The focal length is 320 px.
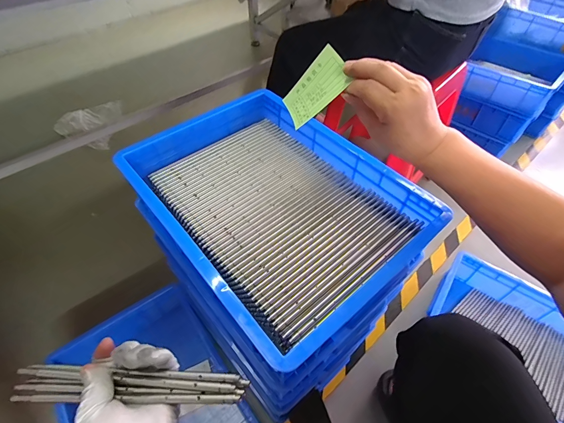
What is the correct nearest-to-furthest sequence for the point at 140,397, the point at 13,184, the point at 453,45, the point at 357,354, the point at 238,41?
the point at 140,397 → the point at 453,45 → the point at 357,354 → the point at 13,184 → the point at 238,41

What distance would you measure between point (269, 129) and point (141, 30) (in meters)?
1.926

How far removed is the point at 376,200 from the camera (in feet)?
1.618

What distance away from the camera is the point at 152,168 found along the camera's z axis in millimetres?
541

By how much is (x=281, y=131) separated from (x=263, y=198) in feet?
0.556

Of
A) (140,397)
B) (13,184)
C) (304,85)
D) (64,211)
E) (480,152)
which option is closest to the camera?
(140,397)

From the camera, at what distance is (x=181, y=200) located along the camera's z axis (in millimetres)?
492

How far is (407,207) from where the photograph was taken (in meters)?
0.462

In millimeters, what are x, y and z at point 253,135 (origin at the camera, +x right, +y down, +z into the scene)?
(-53, -141, 593)

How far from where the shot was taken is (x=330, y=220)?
0.462 metres

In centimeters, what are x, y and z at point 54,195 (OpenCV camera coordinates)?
(-98.3, -7.0, 137.3)

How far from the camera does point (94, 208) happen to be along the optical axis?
1496mm

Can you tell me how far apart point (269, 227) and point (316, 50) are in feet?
2.216

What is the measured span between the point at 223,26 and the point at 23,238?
1.643 m

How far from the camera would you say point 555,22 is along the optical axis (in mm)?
1122

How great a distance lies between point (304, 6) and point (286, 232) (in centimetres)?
257.0

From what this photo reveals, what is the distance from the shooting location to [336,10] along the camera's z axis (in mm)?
2163

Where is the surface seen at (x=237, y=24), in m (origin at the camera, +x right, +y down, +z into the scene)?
(-0.281, -1.172, 1.985)

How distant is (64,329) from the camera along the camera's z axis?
93.3 centimetres

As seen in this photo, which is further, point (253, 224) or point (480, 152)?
point (253, 224)

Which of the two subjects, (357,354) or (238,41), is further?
(238,41)

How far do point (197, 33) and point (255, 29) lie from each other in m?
0.512

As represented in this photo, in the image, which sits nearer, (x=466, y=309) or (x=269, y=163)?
(x=269, y=163)
